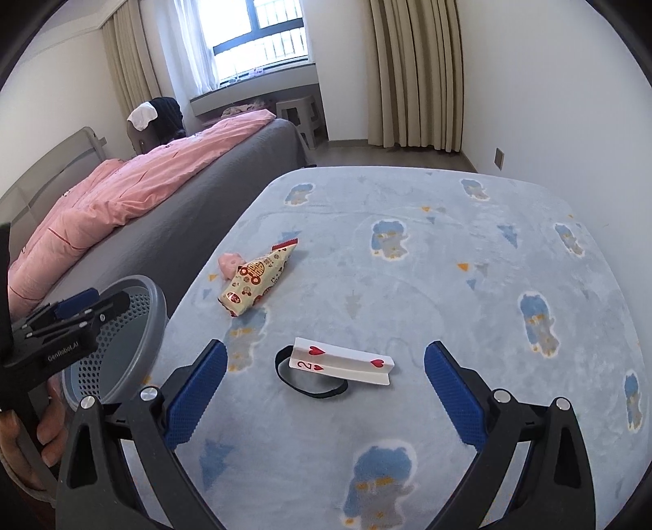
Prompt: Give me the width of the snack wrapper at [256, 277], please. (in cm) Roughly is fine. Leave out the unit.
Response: 4

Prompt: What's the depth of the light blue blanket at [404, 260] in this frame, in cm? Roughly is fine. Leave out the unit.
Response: 31

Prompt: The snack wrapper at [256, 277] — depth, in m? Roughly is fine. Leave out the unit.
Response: 0.29

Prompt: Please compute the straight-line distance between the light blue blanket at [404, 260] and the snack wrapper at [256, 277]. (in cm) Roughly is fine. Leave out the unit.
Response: 18

